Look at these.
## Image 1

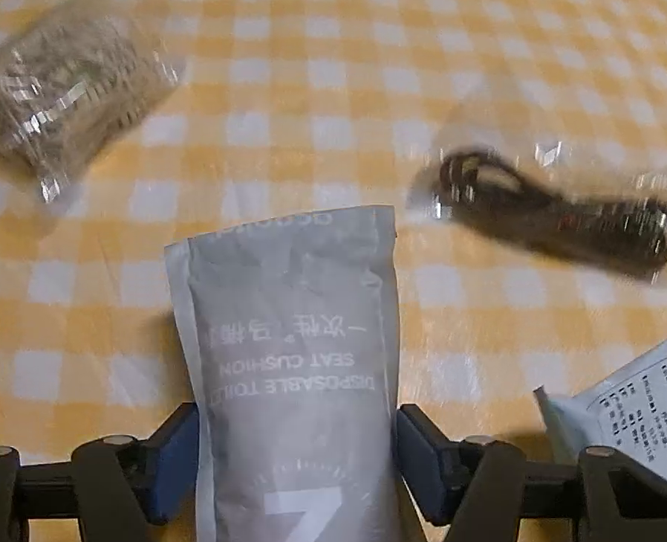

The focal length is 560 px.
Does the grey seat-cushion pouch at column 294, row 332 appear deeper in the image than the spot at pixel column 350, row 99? No
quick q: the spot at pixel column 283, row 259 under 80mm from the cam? No
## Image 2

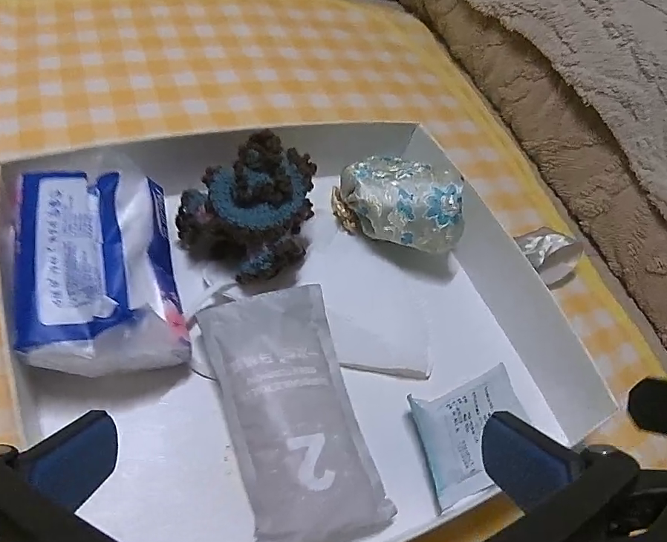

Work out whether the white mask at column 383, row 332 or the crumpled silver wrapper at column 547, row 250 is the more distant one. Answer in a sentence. Ranking the white mask at column 383, row 332 and the crumpled silver wrapper at column 547, row 250 by depth, the farther comes out as the crumpled silver wrapper.
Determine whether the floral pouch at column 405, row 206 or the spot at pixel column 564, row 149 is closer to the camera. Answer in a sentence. Of the floral pouch at column 405, row 206 and the spot at pixel column 564, row 149, the shallower in depth is the floral pouch at column 405, row 206.
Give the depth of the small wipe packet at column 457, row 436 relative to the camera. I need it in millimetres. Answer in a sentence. From where the picture was taken, the small wipe packet at column 457, row 436 is about 306mm away.
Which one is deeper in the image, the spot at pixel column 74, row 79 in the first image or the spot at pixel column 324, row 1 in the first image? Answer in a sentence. From the camera's viewpoint, the farther of the spot at pixel column 324, row 1 in the first image and the spot at pixel column 74, row 79 in the first image is the spot at pixel column 324, row 1 in the first image.
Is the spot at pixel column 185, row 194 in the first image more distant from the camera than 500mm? No
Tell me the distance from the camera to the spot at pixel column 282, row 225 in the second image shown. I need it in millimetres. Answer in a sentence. Looking through the camera, the spot at pixel column 282, row 225 in the second image shown is about 326mm away.
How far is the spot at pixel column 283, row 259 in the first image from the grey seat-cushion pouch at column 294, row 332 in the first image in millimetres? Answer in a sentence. The real-world distance between the spot at pixel column 283, row 259 in the first image and the grey seat-cushion pouch at column 294, row 332 in the first image is approximately 21mm.
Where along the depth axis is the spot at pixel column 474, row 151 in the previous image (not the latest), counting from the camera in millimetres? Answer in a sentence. From the lens, the spot at pixel column 474, row 151 in the previous image (not the latest) is about 242mm away.
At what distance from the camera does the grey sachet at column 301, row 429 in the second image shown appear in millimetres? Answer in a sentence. The estimated depth of the grey sachet at column 301, row 429 in the second image shown from the camera is 271mm.
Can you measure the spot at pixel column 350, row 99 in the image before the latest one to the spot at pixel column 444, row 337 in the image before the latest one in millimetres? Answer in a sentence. The distance separating the spot at pixel column 350, row 99 in the image before the latest one and the spot at pixel column 444, row 337 in the image before the latest one is roughly 128mm.
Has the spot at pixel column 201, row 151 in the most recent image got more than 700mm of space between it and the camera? No
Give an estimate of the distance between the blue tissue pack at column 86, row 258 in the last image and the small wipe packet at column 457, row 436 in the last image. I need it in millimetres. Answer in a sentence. The Euclidean distance from the blue tissue pack at column 86, row 258 in the last image to the small wipe packet at column 457, row 436 in the last image measures 226mm.
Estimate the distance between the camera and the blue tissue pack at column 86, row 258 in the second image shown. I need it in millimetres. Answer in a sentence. The blue tissue pack at column 86, row 258 in the second image shown sits 260mm from the camera.
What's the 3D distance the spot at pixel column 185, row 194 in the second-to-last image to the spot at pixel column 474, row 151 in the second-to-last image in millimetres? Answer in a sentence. distance from the spot at pixel column 185, row 194 in the second-to-last image to the spot at pixel column 474, row 151 in the second-to-last image is roughly 129mm
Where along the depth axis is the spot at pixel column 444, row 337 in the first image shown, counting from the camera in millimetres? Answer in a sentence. The camera is separated from the spot at pixel column 444, row 337 in the first image shown by 213mm.
